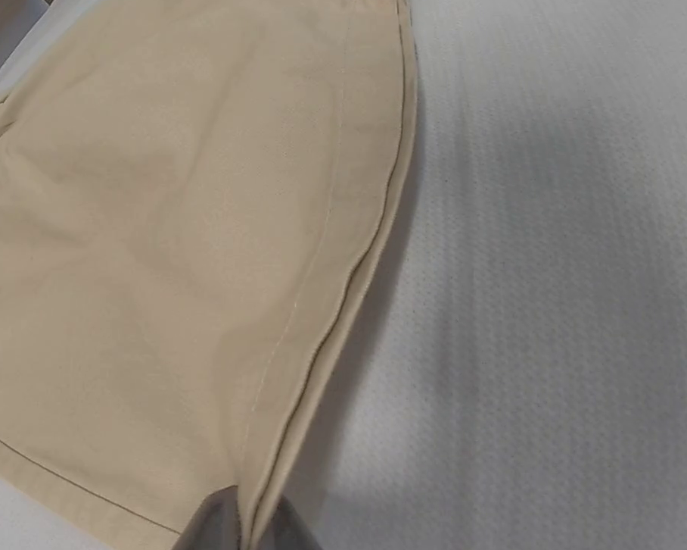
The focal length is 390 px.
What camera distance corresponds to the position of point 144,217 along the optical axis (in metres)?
0.147

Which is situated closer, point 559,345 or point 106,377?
point 559,345

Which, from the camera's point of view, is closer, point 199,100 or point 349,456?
point 349,456

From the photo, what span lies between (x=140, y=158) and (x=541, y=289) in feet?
0.510

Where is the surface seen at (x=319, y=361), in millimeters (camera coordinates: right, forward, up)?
(-6, 100, -22)

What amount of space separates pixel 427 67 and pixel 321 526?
0.516ft

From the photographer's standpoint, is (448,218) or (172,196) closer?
(448,218)

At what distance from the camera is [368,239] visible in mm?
110

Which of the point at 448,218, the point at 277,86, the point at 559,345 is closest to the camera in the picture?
the point at 559,345

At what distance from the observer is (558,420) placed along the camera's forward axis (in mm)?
85

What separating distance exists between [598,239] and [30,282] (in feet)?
0.784

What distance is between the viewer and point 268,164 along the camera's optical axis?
0.129 m

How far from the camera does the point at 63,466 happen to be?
113 millimetres

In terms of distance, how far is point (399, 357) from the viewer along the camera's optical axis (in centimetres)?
10.5

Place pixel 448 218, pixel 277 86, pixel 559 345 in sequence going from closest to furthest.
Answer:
1. pixel 559 345
2. pixel 448 218
3. pixel 277 86

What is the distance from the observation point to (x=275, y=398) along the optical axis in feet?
0.322

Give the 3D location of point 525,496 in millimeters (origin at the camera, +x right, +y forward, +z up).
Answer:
(43, 80, -48)

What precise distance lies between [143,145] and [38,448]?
0.138 metres

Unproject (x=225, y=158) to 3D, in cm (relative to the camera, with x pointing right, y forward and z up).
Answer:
(-4.1, 13.4, 4.2)

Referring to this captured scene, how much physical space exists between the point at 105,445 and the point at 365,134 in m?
0.138

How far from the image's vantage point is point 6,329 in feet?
0.507

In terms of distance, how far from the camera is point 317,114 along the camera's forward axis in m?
0.132

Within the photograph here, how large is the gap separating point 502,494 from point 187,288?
110mm
